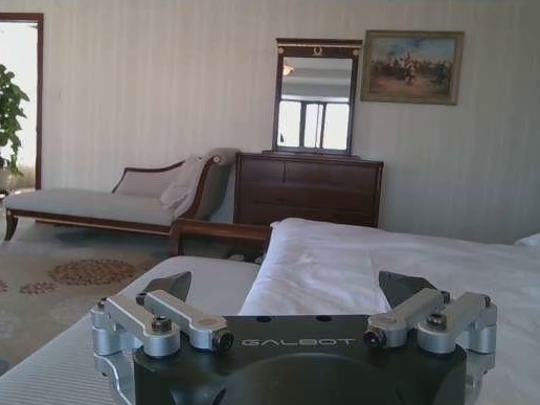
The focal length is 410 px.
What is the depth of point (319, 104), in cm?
365.4
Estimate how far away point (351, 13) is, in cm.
358.5
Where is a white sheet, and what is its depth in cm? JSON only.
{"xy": [320, 268], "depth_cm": 115.9}
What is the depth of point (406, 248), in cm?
141.6
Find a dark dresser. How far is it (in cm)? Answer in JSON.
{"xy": [280, 185], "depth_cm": 331.4}
